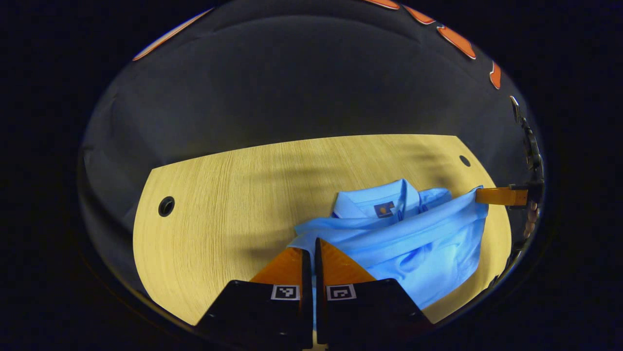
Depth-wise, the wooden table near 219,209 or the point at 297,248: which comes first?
The point at 297,248 is the nearer one.

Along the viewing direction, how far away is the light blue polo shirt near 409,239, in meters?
Somewhere near 0.173 meters.

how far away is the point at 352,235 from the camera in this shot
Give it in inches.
Depth: 7.1 inches.

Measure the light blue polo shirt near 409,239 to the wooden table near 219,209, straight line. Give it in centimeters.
Roughly 32.3 centimeters in a straight line.

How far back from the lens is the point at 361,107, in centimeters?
I'd say 25.9 centimeters.

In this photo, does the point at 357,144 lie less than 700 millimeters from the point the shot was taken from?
yes

